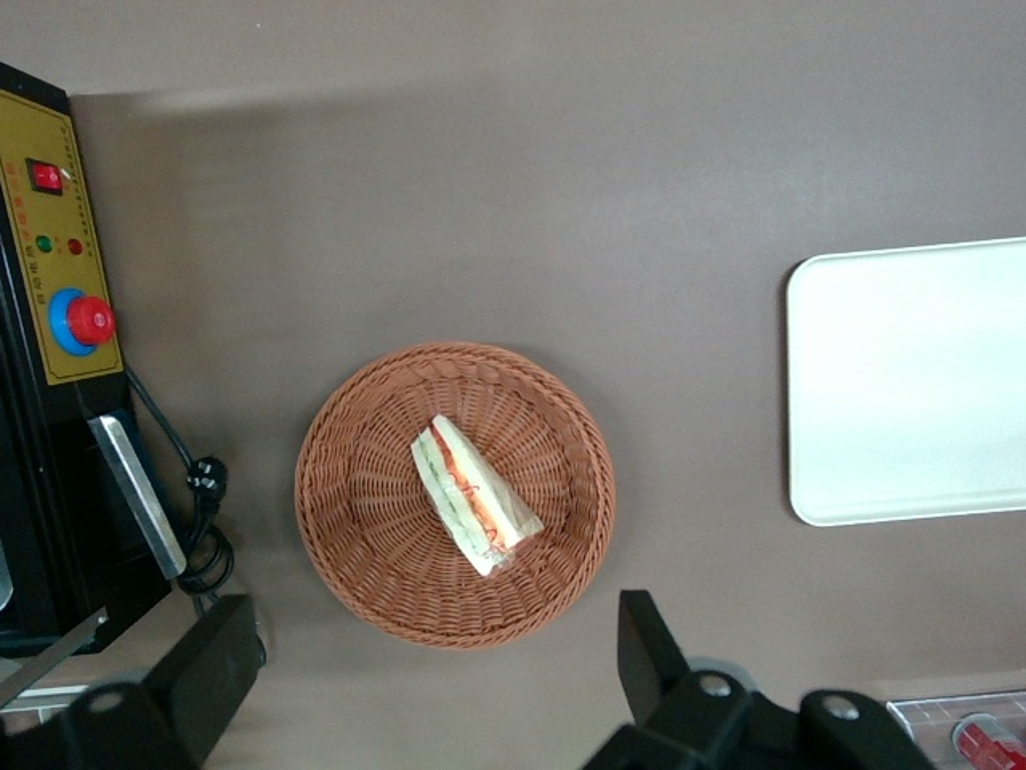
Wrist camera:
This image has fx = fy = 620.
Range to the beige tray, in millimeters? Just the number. 602
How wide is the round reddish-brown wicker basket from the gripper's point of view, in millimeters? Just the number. 293
